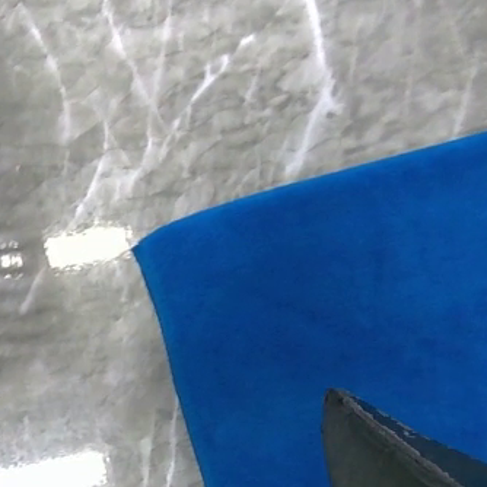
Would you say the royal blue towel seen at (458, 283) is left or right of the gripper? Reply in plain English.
Relative to the gripper, the royal blue towel seen at (458, 283) is on the right.

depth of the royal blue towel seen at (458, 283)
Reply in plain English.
Looking through the camera, the royal blue towel seen at (458, 283) is about 276 mm away.

